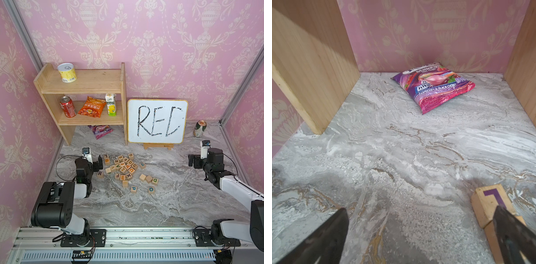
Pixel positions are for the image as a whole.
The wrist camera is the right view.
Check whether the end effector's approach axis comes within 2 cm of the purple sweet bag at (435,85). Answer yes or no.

no

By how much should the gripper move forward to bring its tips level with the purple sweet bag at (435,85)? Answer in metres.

0.230 m

